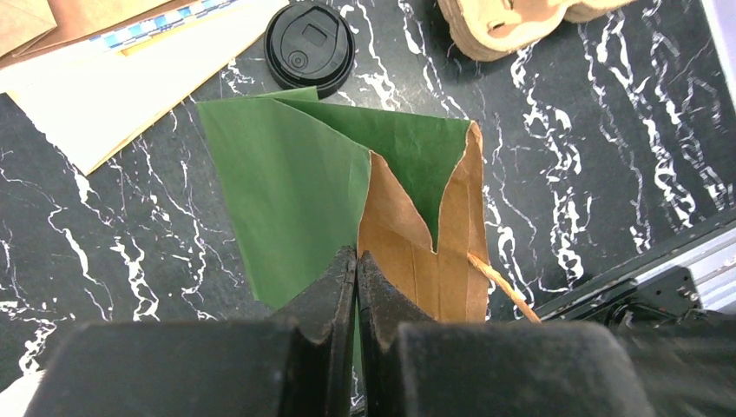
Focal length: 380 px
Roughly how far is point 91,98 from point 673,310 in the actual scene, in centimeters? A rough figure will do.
70 centimeters
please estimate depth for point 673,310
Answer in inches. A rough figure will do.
Roughly 18 inches.
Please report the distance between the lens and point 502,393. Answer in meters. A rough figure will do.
About 0.03 meters.
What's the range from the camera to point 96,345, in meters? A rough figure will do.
Approximately 0.03 meters.
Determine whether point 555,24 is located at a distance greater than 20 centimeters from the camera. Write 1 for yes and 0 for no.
1
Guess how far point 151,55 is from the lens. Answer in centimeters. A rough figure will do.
The depth is 36 centimeters.
